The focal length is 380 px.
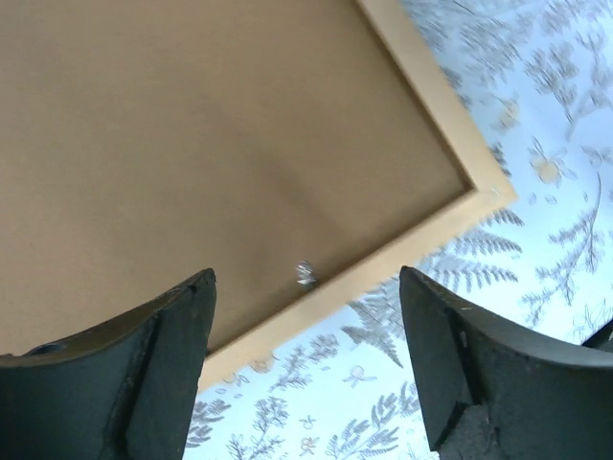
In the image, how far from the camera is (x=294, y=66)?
221mm

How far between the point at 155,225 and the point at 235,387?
0.402 feet

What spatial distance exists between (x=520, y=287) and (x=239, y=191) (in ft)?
0.64

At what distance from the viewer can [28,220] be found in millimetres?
235

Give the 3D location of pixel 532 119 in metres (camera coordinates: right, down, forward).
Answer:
(0.139, -0.071, 0.235)

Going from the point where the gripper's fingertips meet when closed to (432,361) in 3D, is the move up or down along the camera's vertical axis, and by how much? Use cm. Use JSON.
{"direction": "down", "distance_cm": 2.0}

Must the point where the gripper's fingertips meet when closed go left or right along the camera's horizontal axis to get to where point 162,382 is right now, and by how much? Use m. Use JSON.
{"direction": "left", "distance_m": 0.037}

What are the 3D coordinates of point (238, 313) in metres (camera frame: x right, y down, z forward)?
(-0.047, 0.052, 0.237)

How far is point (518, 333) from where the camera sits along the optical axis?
0.08 m

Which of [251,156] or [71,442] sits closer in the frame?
[71,442]

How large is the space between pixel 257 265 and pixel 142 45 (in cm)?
14.9

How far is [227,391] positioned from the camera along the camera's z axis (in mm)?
258

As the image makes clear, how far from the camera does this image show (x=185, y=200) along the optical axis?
23.2 centimetres

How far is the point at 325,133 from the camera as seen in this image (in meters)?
0.22

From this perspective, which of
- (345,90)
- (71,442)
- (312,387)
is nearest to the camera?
(71,442)

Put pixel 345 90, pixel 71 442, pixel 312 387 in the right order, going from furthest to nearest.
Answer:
1. pixel 312 387
2. pixel 345 90
3. pixel 71 442

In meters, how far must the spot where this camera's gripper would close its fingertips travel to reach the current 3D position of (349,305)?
0.11

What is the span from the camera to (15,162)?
231mm

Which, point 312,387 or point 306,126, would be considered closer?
point 306,126

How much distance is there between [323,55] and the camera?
21.9 centimetres

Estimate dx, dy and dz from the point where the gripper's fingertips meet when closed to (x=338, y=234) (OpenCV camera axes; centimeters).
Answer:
(1.8, -1.8, 7.9)

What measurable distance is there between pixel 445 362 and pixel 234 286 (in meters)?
0.16

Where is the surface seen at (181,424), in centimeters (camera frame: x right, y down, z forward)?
(-3.9, 5.8, 11.1)

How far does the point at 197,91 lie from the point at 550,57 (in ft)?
0.72

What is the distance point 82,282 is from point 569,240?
0.32m

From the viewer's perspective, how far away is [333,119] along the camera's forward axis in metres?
0.22

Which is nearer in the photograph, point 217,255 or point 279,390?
point 217,255
